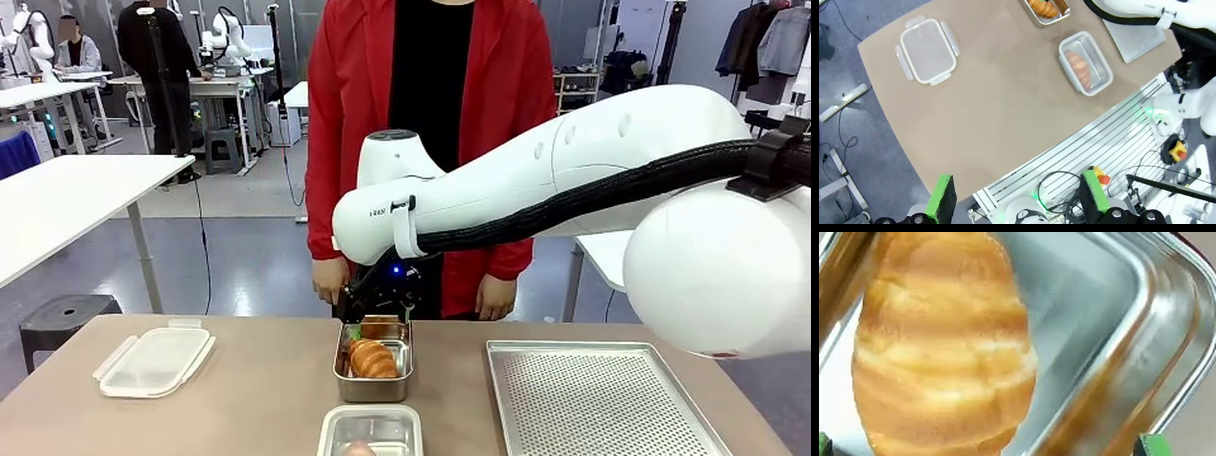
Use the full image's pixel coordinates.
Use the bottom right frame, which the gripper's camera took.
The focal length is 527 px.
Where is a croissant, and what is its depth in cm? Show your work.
Pixel: (941, 350)
Edges: (851, 371), (1028, 333)
Apparent span = √((1028 - 851)² + (371 - 333)²) = 181 px
Physical span ≈ 6.5 cm
Depth = focal length · physical span / apparent span = 527 · 6.5 / 181 = 18.9 cm
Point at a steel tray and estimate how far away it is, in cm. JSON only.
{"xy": [1128, 301], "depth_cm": 21.1}
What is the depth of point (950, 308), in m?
0.17
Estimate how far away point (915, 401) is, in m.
0.17
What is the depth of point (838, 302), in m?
0.21
